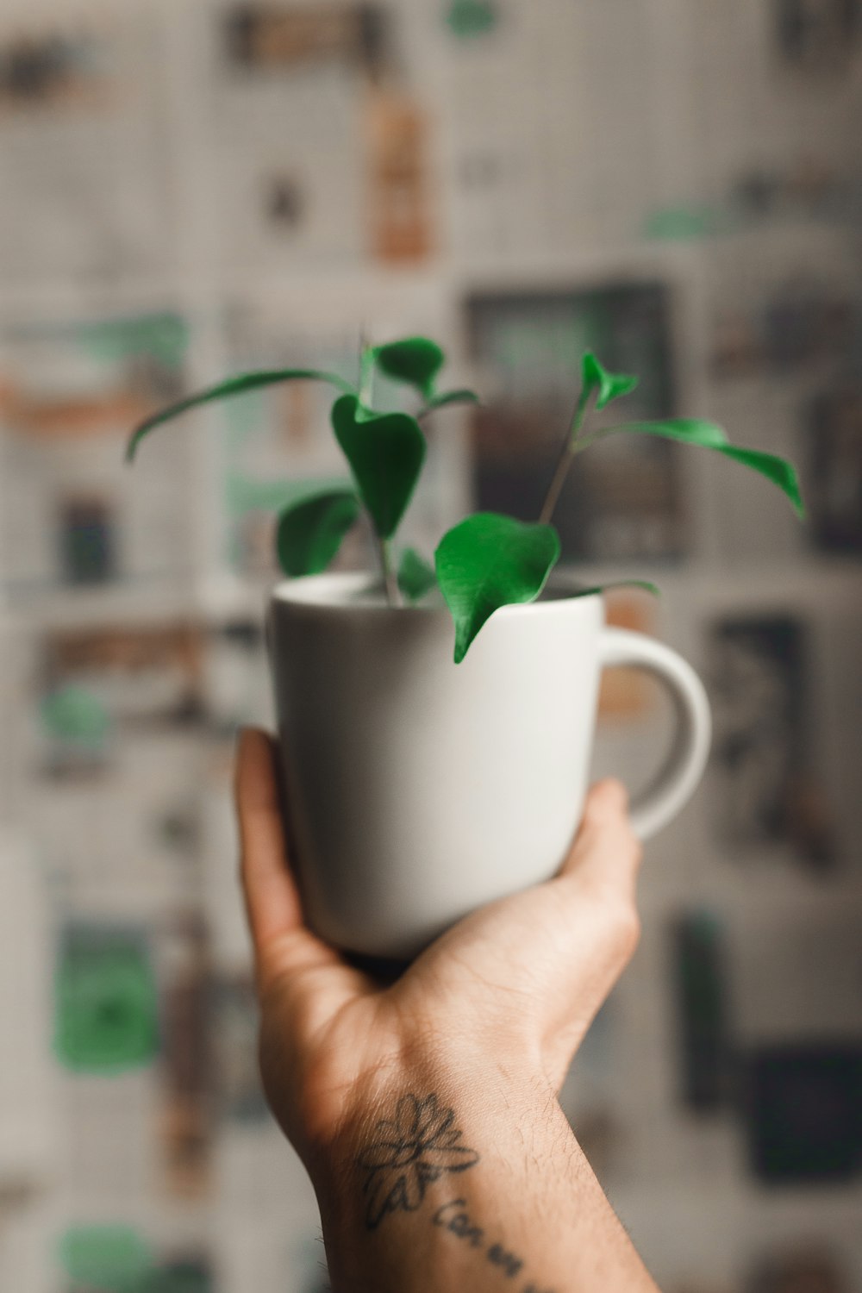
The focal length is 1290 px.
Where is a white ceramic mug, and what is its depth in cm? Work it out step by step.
Position in the image: (447, 749)
Edges: (289, 803), (696, 675)
Size in pixels = sqrt((696 - 289)^2 + (803 - 675)^2) = 427 px
Real size ≈ 11.0 cm
Depth = focal length * real size / size in pixels = 1290 * 11.0 / 427 = 33.2 cm
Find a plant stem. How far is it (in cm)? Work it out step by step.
Position in the image: (367, 403)
Edges: (362, 331), (393, 605)
Size in pixels = sqrt((393 - 362)^2 + (605 - 331)^2) = 276 px
Real size ≈ 6.8 cm
Depth = focal length * real size / size in pixels = 1290 * 6.8 / 276 = 31.8 cm
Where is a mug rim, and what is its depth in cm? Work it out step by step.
Position in the image: (366, 581)
Edges: (271, 594), (598, 596)
Size in pixels = sqrt((598 - 271)^2 + (596 - 594)^2) = 327 px
Real size ≈ 9.1 cm
Depth = focal length * real size / size in pixels = 1290 * 9.1 / 327 = 35.9 cm
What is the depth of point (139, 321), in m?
0.54
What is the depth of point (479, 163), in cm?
53.5
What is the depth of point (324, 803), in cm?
34.0
